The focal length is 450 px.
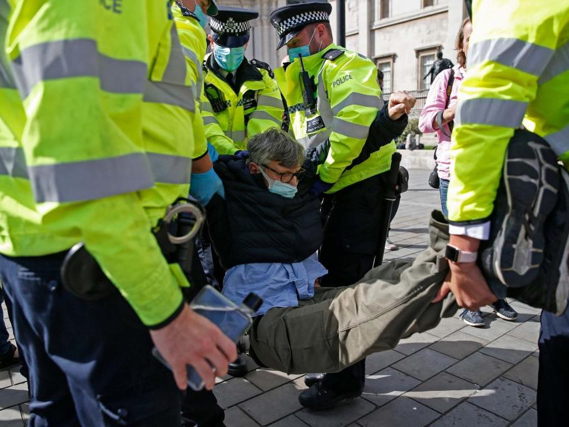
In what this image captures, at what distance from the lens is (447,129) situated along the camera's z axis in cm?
347

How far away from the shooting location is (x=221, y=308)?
118cm

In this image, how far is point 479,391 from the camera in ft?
8.33

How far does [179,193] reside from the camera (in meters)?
1.25

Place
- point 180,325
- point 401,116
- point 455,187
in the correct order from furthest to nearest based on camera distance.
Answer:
point 401,116, point 455,187, point 180,325

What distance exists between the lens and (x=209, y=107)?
2992 millimetres

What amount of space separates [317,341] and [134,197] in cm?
107

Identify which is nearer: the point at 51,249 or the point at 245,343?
the point at 51,249

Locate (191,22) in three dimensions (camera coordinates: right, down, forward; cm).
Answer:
(-48, -99, 235)

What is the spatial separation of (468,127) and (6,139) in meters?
1.24

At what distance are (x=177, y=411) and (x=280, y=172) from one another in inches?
50.7

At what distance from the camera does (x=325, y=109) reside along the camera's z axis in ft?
9.33

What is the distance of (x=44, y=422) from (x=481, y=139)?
1.51 m

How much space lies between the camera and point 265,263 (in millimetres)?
2209

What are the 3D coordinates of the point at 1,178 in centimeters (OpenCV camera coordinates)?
(-67, -8, 108)

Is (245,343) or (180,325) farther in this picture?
(245,343)

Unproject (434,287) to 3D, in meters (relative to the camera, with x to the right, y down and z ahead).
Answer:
(0.52, 0.26, 1.57)

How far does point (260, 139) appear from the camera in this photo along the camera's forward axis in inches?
90.8

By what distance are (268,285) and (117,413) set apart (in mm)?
1054

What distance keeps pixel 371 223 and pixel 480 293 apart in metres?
1.25

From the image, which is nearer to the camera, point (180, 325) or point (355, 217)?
point (180, 325)

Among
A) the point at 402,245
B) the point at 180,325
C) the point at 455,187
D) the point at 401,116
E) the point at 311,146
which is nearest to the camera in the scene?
the point at 180,325

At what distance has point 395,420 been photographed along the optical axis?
2.33 m
